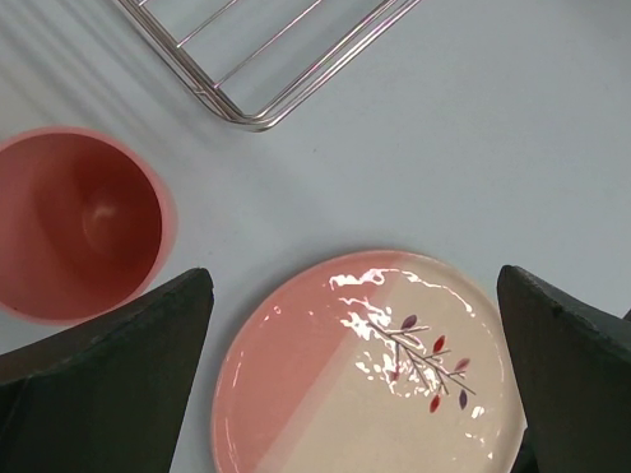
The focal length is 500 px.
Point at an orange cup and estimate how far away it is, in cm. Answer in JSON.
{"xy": [64, 223], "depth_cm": 26.8}
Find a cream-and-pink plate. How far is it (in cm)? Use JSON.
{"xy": [367, 406], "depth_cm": 32.3}
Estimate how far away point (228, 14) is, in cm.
30.3
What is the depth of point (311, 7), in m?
0.312
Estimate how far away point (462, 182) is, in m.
0.340
